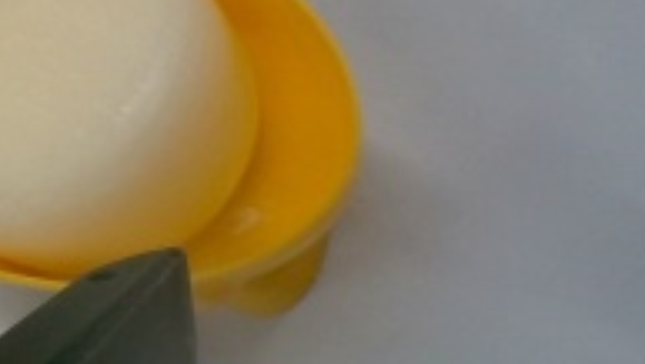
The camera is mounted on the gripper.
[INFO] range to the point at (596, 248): 161 millimetres
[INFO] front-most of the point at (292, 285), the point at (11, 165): the point at (11, 165)
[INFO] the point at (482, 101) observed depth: 183 millimetres
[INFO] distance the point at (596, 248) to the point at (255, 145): 80 millimetres
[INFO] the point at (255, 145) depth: 153 millimetres
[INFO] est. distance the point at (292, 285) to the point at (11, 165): 65 millimetres
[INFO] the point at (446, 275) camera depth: 170 millimetres
